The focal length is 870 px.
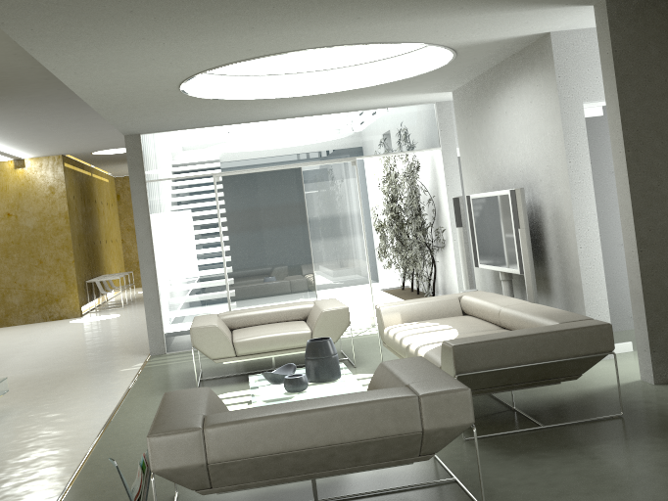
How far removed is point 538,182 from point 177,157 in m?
4.73

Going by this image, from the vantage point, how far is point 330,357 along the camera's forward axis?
6.53m

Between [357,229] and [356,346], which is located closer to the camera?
[356,346]

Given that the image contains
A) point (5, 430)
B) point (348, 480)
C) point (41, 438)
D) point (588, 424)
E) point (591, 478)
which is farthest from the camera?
point (5, 430)

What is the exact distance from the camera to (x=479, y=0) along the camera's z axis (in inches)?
219

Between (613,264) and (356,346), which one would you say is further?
(356,346)

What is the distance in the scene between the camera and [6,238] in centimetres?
1726

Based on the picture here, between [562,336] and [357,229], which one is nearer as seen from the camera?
[562,336]

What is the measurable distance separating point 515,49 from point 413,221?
13.2 feet

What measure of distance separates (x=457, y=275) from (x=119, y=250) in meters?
15.5

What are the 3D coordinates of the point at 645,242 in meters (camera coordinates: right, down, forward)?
(2.16, -0.06, 6.04)

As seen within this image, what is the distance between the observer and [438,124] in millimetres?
10953

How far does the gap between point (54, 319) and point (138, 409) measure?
10753 mm

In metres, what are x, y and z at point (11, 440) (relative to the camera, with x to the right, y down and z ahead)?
(-2.49, 1.47, 6.78)

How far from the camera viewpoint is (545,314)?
5.95 meters

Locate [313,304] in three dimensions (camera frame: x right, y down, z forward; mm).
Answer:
(-203, 546, 8817)

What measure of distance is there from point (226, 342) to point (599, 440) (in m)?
3.92

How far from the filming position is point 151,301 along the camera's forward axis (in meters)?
10.6

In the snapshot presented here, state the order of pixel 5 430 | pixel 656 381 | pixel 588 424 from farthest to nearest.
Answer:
1. pixel 5 430
2. pixel 656 381
3. pixel 588 424

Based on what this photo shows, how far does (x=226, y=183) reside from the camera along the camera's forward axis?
10.6m

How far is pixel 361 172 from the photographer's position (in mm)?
17031

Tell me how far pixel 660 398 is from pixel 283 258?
5801mm

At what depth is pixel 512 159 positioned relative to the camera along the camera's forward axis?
8335 mm
